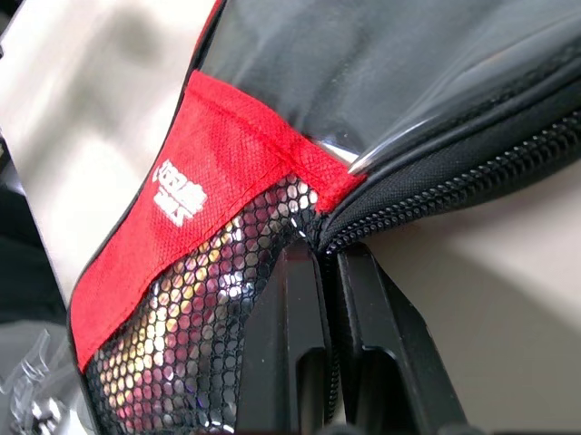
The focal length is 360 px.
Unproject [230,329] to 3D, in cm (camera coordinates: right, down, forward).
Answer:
(-1.6, 3.2, 10.2)

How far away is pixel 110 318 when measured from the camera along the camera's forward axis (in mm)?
133

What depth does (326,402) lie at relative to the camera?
0.213 ft

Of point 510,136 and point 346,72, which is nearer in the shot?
point 510,136

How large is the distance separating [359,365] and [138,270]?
0.10m

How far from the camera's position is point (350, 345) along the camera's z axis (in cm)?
6.2

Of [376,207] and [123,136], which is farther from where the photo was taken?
[123,136]

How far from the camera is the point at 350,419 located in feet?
0.21

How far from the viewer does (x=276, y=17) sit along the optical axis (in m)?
0.13

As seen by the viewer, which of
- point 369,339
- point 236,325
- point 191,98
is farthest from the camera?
point 191,98

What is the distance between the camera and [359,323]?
0.06 meters

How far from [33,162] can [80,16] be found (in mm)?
142

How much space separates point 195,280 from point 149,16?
8.47 inches

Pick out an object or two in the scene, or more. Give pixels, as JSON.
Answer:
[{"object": "mesh pocket", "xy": [182, 335]}]

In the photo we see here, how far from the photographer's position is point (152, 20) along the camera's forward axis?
23.9 cm

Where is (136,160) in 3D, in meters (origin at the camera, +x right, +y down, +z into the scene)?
(-0.083, -0.032, 0.200)

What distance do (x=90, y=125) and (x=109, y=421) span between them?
194 millimetres

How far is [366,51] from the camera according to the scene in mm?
105
